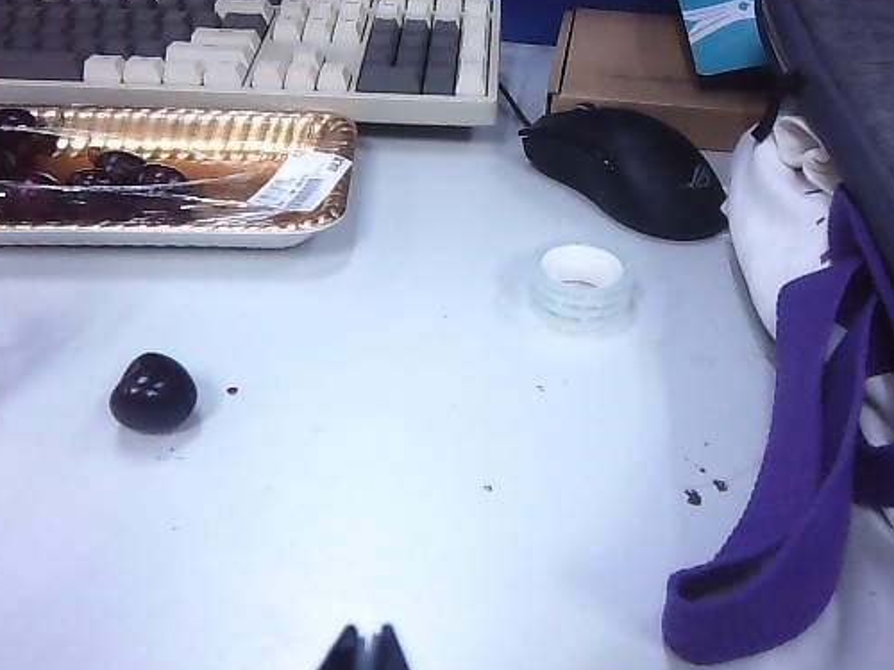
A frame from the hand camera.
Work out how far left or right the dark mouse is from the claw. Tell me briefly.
About 97 mm to the right, I think.
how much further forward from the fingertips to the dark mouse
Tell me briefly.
334 mm along the approach axis.
